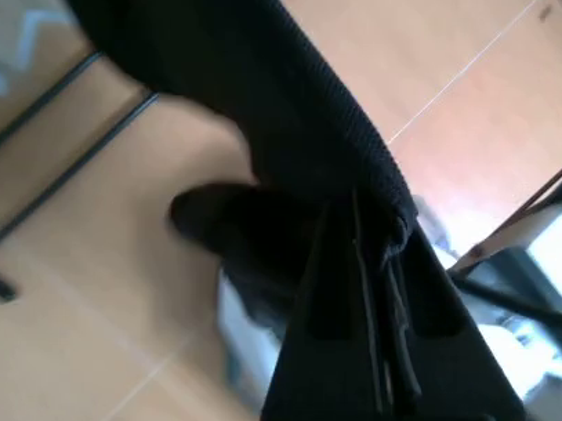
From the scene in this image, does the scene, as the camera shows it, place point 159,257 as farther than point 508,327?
Yes

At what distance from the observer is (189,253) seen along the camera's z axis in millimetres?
1211

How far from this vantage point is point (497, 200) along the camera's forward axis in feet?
4.288

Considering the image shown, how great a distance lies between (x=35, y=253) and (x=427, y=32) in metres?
1.201

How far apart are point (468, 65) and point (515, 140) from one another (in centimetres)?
26.6

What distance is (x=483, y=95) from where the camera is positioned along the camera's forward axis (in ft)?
4.266

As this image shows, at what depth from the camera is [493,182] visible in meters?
1.305

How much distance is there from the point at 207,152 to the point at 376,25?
0.589 metres

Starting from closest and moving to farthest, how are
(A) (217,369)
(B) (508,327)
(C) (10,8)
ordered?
(B) (508,327)
(C) (10,8)
(A) (217,369)

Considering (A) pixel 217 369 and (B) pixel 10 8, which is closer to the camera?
(B) pixel 10 8

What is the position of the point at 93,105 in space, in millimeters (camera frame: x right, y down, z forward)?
(-462, -261, 1190)

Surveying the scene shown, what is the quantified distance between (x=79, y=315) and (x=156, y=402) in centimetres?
30.0

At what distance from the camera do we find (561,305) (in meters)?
0.369

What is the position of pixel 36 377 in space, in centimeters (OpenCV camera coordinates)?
(-60.4, 41.7, 118.4)

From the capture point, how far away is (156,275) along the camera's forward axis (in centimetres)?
121.3

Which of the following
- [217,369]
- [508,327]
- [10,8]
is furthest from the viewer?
[217,369]

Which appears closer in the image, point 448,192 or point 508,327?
point 508,327

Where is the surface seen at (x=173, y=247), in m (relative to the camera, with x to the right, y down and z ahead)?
(-0.275, 0.096, 1.212)

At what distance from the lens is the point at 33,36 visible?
1177 millimetres

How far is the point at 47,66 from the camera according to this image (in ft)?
3.872

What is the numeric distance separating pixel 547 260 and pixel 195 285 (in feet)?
3.223

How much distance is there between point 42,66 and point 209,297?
0.700 metres

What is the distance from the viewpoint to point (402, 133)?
127.3cm
